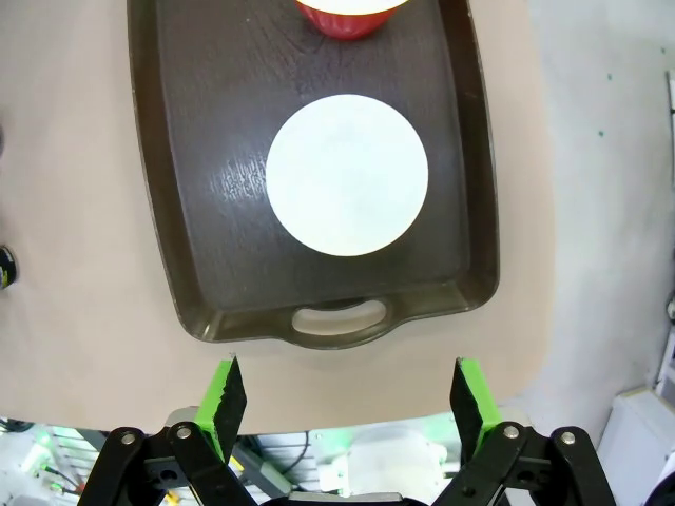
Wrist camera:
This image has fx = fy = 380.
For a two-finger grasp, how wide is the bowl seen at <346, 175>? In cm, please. The bowl seen at <346, 175>: about 11.2 cm.
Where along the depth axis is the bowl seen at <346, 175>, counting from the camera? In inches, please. 10.2 in or so.
